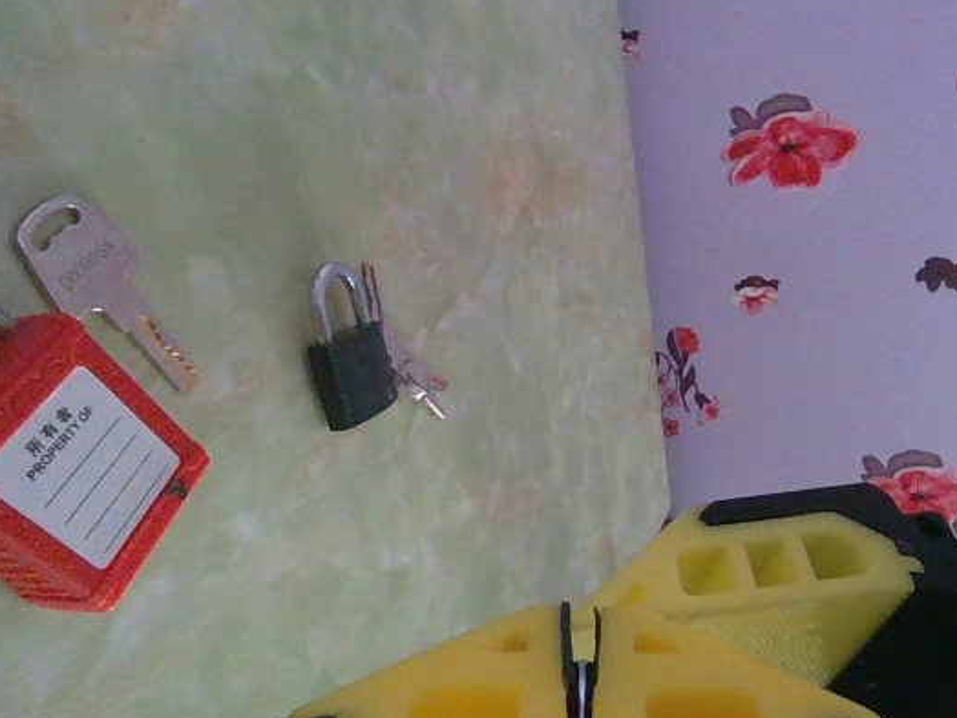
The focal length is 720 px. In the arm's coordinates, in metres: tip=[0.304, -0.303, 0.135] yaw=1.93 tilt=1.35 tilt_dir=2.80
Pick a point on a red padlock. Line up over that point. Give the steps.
Red padlock: pixel (92, 468)
Where the gripper would land: (45, 595)
Offset right in the picture ≈ 0.001 m
Offset up in the picture ≈ 0.023 m
Picture right, in the arm's axes = (cos(yaw), sin(yaw)) = (cos(1.93), sin(1.93)) = (-0.352, 0.936)
Picture up, in the arm's axes = (-sin(yaw), cos(yaw)) = (-0.936, -0.352)
Move = offset right * picture right + offset up * picture up = 0.001 * (-0.352, 0.936) + 0.023 * (-0.936, -0.352) = (-0.022, -0.007) m
Goal = tip + move = (0.304, -0.303) + (-0.022, -0.007) = (0.282, -0.310) m
Distance to move = sqrt((-0.022)^2 + (-0.007)^2) = 0.023 m
Lined up already (within 0.02 m)? 0.023 >= 0.02, so no
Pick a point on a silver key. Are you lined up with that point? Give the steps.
Silver key: pixel (84, 265)
Where the gripper would land: (45, 595)
Offset right in the picture ≈ 0.000 m
Offset up in the picture ≈ 0.069 m
Picture right, in the arm's axes = (cos(yaw), sin(yaw)) = (cos(1.93), sin(1.93)) = (-0.352, 0.936)
Picture up, in the arm's axes = (-sin(yaw), cos(yaw)) = (-0.936, -0.352)
Move = offset right * picture right + offset up * picture up = 0.000 * (-0.352, 0.936) + 0.069 * (-0.936, -0.352) = (-0.065, -0.024) m
Goal = tip + move = (0.304, -0.303) + (-0.065, -0.024) = (0.239, -0.327) m
Distance to move = sqrt((-0.065)^2 + (-0.024)^2) = 0.069 m
Lined up (within 0.02 m)? 0.069 >= 0.02, so no
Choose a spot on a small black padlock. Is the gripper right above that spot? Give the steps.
Small black padlock: pixel (351, 371)
Where the gripper would land: (45, 595)
Offset right in the picture ≈ 0.083 m
Offset up in the picture ≈ 0.071 m
Picture right, in the arm's axes = (cos(yaw), sin(yaw)) = (cos(1.93), sin(1.93)) = (-0.352, 0.936)
Picture up, in the arm's axes = (-sin(yaw), cos(yaw)) = (-0.936, -0.352)
Move = offset right * picture right + offset up * picture up = 0.083 * (-0.352, 0.936) + 0.071 * (-0.936, -0.352) = (-0.096, 0.053) m
Goal = tip + move = (0.304, -0.303) + (-0.096, 0.053) = (0.208, -0.250) m
Distance to move = sqrt((-0.096)^2 + 0.053^2) = 0.110 m
Lined up (within 0.02 m)? 0.110 >= 0.02, so no
